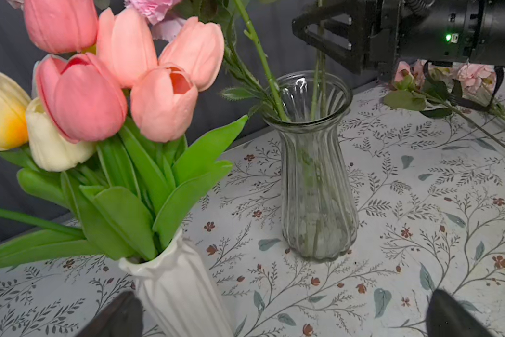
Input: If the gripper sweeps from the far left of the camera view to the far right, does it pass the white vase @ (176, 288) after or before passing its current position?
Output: before
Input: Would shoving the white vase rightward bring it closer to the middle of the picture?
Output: yes
